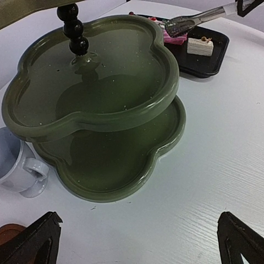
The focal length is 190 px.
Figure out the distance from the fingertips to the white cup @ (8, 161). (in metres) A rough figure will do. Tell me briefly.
0.26 meters away.
